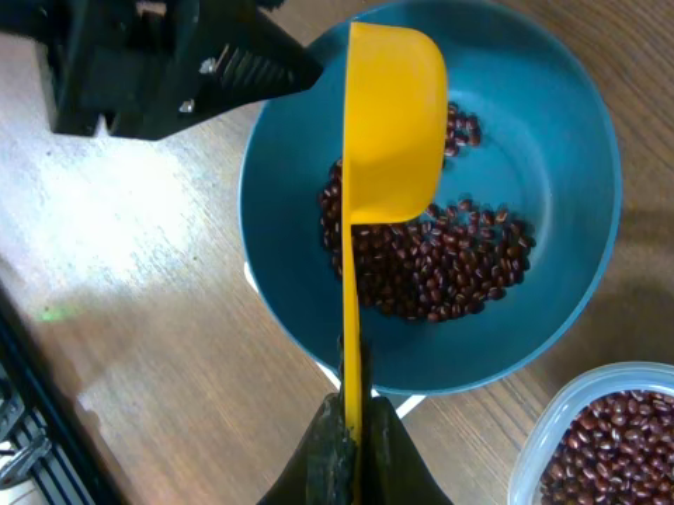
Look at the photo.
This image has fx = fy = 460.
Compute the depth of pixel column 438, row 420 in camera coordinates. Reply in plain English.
The range from the camera to pixel column 438, row 420 is 29.0 cm.
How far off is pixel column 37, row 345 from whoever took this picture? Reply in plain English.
The distance between the lens and pixel column 37, row 345 is 46.8 cm.
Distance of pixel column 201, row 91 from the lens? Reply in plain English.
In camera coordinates, pixel column 201, row 91 has a depth of 18.7 cm.
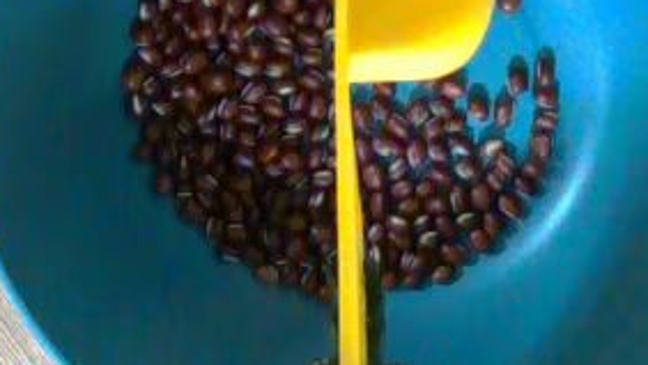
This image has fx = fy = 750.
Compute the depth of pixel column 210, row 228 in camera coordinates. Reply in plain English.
The range from the camera to pixel column 210, row 228 is 22.2 cm.
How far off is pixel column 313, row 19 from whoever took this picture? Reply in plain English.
The distance between the lens and pixel column 313, row 19 is 21.3 cm.
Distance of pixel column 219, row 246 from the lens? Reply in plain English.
In camera coordinates, pixel column 219, row 246 has a depth of 22.2 cm.
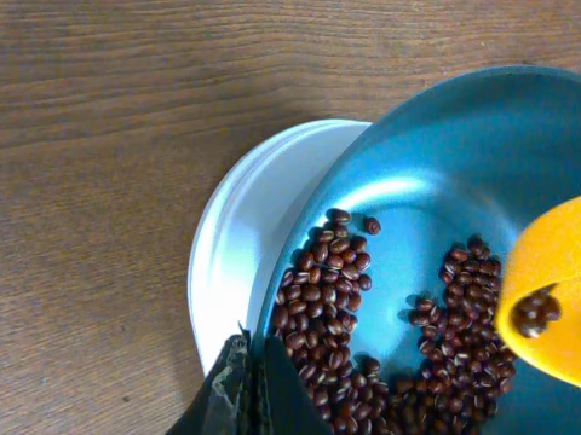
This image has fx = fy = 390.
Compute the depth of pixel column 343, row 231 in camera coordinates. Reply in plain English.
The range from the camera to pixel column 343, row 231 is 15.2 cm.
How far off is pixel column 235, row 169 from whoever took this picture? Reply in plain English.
The distance between the lens and pixel column 235, row 169 is 16.9 cm.
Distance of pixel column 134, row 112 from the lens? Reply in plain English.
In camera coordinates, pixel column 134, row 112 has a depth of 16.9 cm.
